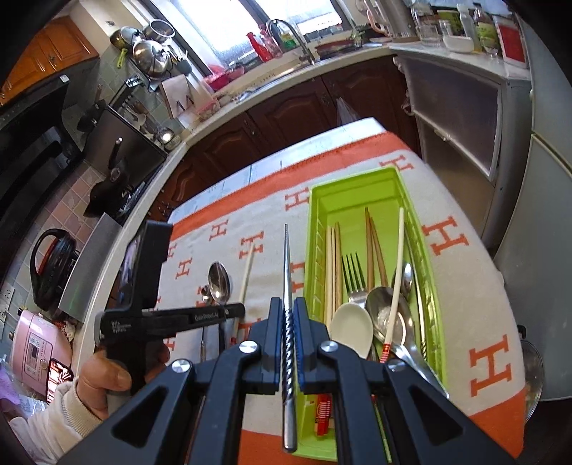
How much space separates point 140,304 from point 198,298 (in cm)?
20.4

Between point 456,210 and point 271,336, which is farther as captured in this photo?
point 456,210

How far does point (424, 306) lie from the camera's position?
0.549 feet

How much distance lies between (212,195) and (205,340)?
0.398 m

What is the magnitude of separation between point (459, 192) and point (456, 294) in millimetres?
782

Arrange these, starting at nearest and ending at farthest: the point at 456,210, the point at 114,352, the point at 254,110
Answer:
the point at 114,352 → the point at 456,210 → the point at 254,110

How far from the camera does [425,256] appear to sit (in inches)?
6.22

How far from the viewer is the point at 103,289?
422 mm

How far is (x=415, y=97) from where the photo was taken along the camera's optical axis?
65.2 centimetres

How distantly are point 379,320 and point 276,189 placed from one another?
0.309 meters

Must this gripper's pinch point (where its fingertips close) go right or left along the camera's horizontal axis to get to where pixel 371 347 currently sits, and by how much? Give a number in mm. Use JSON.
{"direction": "right", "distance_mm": 73}

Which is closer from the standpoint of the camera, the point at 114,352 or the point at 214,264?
the point at 114,352

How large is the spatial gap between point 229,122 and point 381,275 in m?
0.963

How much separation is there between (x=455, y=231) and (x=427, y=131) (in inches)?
34.35

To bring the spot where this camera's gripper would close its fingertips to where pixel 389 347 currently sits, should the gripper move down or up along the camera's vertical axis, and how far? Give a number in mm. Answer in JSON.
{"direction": "down", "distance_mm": 47}

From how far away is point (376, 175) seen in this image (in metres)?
0.249

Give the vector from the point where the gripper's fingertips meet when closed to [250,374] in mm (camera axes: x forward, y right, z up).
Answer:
(-60, -14, -10)

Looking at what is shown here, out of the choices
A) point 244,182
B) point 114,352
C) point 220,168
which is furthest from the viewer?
point 220,168

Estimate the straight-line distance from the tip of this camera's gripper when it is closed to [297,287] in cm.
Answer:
13.2

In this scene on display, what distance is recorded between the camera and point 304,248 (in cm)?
29.0

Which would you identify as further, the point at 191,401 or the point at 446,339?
the point at 446,339

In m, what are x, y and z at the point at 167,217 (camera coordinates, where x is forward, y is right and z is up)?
(0.743, -0.455, 0.112)

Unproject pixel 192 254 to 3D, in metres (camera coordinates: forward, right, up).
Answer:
(0.426, -0.196, -0.016)

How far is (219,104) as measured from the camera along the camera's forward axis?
1.103m

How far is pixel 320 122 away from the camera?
0.874 m

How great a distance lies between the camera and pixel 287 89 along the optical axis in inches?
29.93

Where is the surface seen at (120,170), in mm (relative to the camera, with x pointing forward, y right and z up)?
(661, -681, 313)
